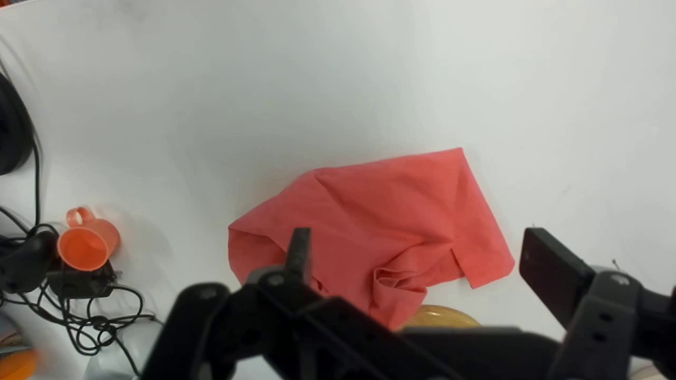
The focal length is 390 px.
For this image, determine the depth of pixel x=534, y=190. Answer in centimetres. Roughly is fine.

42 cm

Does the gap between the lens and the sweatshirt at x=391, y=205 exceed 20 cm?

Yes

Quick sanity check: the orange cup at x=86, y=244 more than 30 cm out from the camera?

Yes

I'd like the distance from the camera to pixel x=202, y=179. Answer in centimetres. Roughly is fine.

46 cm

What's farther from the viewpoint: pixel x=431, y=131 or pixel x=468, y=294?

Pixel x=468, y=294

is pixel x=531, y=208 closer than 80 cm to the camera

Yes

